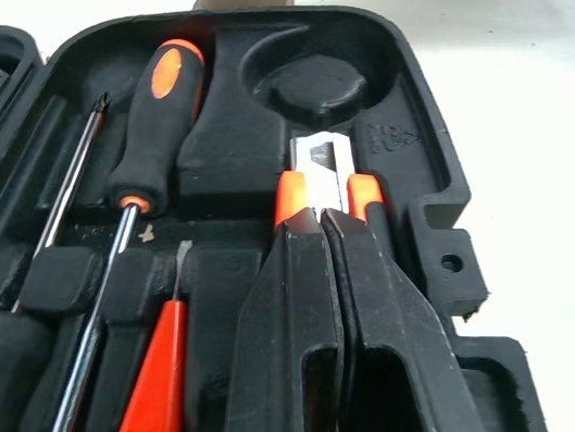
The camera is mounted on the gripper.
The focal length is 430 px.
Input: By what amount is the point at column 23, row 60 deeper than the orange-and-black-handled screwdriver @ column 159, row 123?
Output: 23 millimeters.
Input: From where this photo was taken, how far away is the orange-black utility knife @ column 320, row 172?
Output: 122 millimeters.
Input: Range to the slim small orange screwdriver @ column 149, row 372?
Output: 95 millimeters.
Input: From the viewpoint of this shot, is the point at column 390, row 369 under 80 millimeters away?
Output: Yes.
